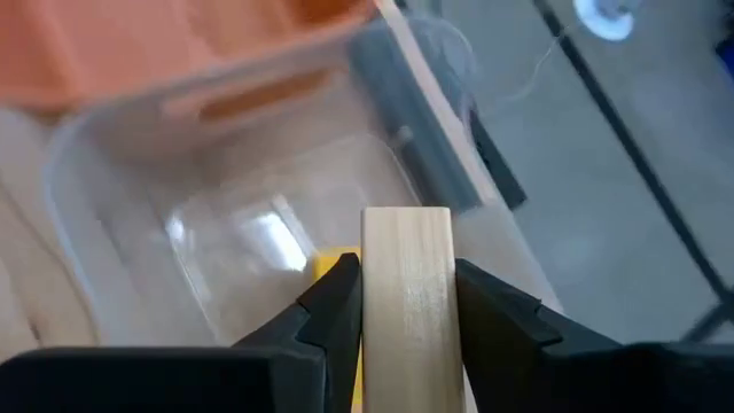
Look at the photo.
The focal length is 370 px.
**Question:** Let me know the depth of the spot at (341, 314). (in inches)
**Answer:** ~2.9 inches

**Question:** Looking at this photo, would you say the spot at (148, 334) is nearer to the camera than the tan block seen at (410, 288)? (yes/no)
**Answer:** No

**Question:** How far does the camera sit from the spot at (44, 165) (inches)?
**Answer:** ~6.3 inches

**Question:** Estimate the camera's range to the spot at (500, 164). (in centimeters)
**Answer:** ~54.1 centimeters

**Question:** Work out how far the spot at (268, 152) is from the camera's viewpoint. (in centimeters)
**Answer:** ~18.8 centimeters

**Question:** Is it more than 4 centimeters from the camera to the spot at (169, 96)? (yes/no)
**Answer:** Yes

